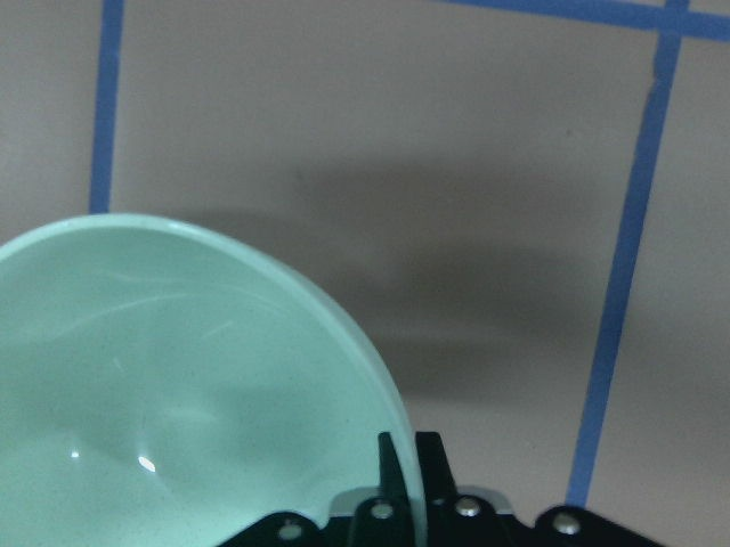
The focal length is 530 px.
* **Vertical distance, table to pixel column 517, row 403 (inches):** 0.0
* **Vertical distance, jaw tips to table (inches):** 3.4
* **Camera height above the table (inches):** 9.4
